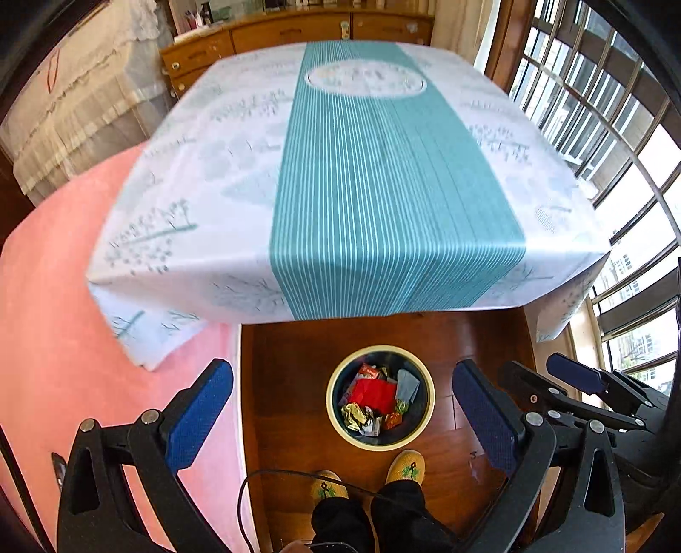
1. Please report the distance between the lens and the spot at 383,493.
22.0 inches
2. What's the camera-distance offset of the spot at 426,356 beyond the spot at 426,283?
21.7 inches
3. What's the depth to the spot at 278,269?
7.9 inches
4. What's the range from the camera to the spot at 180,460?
2.3 inches
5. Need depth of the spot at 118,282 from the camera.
7.8 inches
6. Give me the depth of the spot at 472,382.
3.4 inches
